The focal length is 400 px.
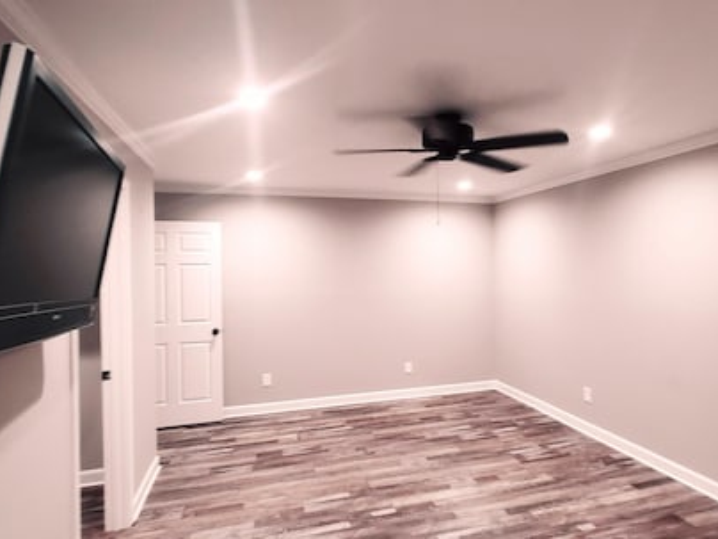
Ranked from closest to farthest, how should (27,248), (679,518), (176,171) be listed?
(27,248), (679,518), (176,171)

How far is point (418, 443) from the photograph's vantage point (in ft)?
11.4

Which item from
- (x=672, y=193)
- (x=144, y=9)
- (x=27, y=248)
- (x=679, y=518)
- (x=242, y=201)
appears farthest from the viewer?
(x=242, y=201)

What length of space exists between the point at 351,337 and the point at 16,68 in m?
3.99

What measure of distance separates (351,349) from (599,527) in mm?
2806

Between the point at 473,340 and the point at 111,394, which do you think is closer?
the point at 111,394

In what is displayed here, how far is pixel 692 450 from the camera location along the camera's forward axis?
8.90ft

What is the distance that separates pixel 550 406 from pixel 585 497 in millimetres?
1559

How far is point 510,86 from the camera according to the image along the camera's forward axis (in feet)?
6.45

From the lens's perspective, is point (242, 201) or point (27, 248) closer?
point (27, 248)

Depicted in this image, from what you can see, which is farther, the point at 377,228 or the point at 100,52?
the point at 377,228

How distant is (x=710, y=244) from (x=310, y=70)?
284 cm

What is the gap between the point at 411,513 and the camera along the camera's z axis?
2513mm

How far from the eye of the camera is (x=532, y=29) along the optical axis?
1.48 metres

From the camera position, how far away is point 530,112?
7.57ft

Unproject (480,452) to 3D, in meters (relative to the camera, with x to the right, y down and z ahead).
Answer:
(1.02, 1.52, 3.27)

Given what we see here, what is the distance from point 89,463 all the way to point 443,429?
2900 mm

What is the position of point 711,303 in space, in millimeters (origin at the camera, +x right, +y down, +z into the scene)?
(2424, 232, 2605)

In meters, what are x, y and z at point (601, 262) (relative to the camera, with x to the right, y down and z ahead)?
(2.19, -0.06, 3.47)

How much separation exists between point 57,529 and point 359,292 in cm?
325

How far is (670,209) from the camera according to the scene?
2863 mm

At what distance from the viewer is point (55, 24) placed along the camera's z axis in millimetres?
1504

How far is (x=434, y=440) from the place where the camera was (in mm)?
3536
